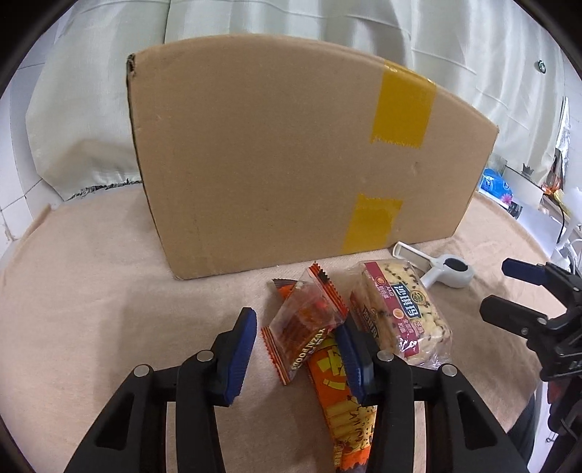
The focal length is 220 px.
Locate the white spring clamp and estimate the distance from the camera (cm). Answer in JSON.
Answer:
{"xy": [442, 267], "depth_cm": 17.6}

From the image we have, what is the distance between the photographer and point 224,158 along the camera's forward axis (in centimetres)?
10.9

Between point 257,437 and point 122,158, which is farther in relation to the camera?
point 122,158

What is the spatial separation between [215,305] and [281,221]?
7.4 centimetres

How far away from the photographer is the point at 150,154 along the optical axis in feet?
0.305

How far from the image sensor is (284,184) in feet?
0.430

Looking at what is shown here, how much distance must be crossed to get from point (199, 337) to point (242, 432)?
6.5 cm

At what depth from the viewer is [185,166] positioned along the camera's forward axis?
10.5 cm

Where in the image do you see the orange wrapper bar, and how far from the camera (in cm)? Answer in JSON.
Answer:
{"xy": [338, 393], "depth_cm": 9.4}

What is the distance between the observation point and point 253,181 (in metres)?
0.124

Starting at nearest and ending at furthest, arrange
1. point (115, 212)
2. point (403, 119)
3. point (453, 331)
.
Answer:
point (403, 119) → point (453, 331) → point (115, 212)

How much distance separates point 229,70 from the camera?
0.251 feet

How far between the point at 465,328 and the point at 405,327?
0.323 ft

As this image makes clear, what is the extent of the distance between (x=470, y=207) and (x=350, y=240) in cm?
35.8

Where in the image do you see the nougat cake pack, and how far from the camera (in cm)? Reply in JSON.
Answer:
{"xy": [400, 320], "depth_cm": 11.0}

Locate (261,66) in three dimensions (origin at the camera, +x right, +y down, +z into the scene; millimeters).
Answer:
(-16, -91, 79)

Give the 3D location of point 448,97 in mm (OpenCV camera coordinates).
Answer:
(115, -118, 106)

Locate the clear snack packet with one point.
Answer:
(307, 329)

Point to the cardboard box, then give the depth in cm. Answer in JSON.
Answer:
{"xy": [302, 153], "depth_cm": 12.0}

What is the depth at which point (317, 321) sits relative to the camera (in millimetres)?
106

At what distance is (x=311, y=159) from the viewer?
0.124 m

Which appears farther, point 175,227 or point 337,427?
point 175,227
